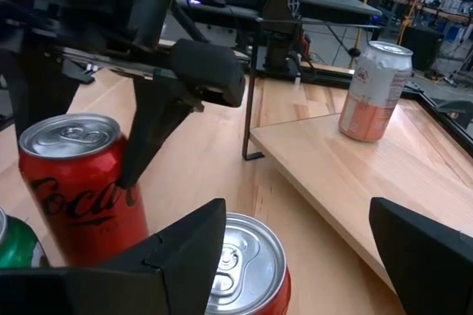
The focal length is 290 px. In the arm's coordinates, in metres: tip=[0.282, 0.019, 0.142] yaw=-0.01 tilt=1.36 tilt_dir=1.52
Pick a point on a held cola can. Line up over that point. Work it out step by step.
Held cola can: at (84, 183)
Spot straight below the gripper: (286, 266)
Offset right in the picture ≈ -0.127 m
Offset up in the picture ≈ 0.062 m
Picture right, in the arm's axes = (cos(yaw), sin(yaw)) = (cos(-0.01), sin(-0.01)) = (1.000, -0.010)
Picture up, in the arm's axes = (-sin(yaw), cos(yaw)) = (0.010, 1.000)
Move = offset right · picture right + offset up · picture up = -0.127 · (1.000, -0.010) + 0.062 · (0.010, 1.000) = (-0.126, 0.063) m
New position = tip + move = (0.282, 0.019) + (-0.126, 0.063) = (0.156, 0.082) m
Distance to move = √((-0.126)² + 0.063²) = 0.141 m
Lined up already (within 0.02 m)? 0.141 ≥ 0.02, so no
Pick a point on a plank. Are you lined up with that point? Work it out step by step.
Plank: at (391, 183)
Spot straight below the gripper: (286, 266)
Offset right in the picture ≈ 0.142 m
Offset up in the picture ≈ 0.178 m
Picture right, in the arm's axes = (cos(yaw), sin(yaw)) = (cos(-0.01), sin(-0.01)) = (1.000, -0.010)
Picture up, in the arm's axes = (-sin(yaw), cos(yaw)) = (0.010, 1.000)
Move = offset right · picture right + offset up · picture up = 0.142 · (1.000, -0.010) + 0.178 · (0.010, 1.000) = (0.144, 0.177) m
New position = tip + move = (0.282, 0.019) + (0.144, 0.177) = (0.426, 0.196) m
Distance to move = √(0.144² + 0.177²) = 0.228 m
Lined up (within 0.02 m)? 0.228 ≥ 0.02, so no
